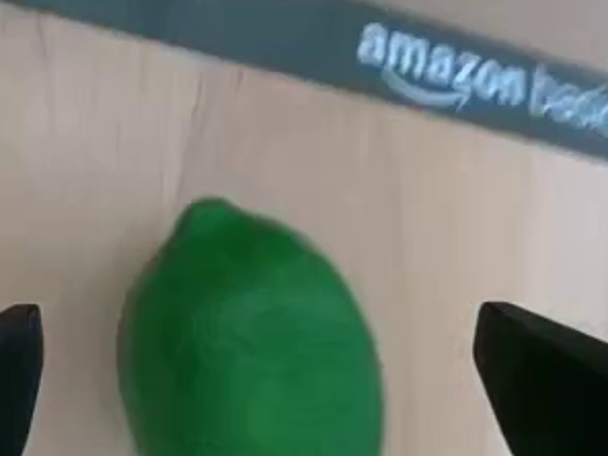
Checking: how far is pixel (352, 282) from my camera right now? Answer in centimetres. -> 16.9
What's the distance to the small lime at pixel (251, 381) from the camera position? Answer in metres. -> 0.109
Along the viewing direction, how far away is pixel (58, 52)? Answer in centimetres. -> 13.9
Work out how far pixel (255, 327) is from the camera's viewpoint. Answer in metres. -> 0.111
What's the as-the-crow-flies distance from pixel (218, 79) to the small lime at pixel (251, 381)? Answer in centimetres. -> 7.7
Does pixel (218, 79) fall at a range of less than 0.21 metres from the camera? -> Yes.
